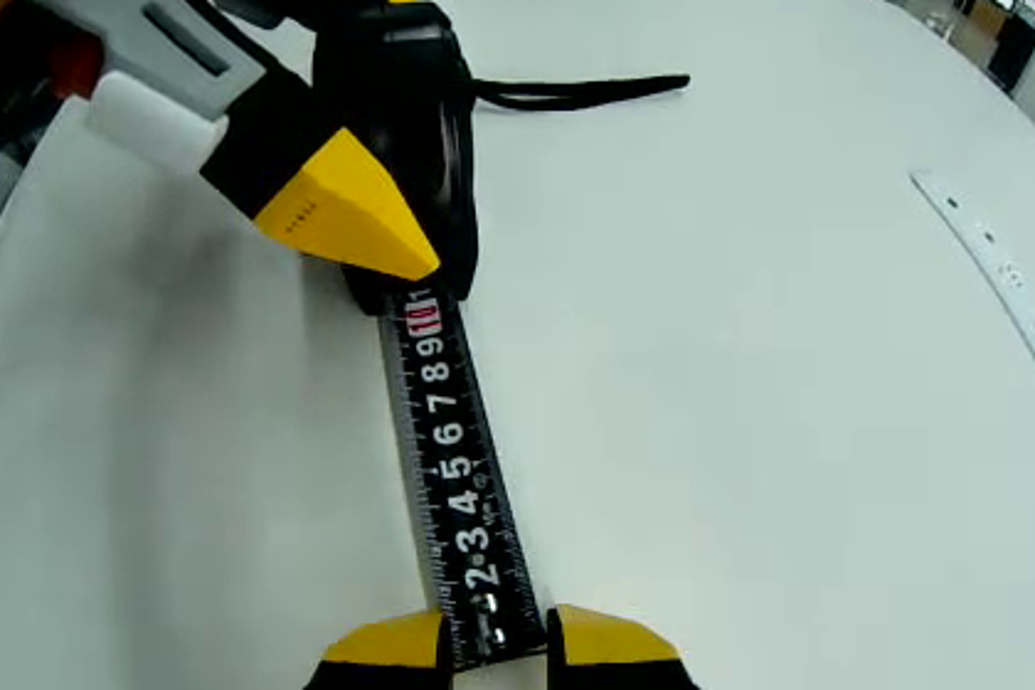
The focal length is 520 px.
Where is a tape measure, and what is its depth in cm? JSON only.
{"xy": [471, 545], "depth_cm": 12.2}
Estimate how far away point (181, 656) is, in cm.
11.1
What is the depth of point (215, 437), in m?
0.146
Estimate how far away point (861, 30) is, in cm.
39.2
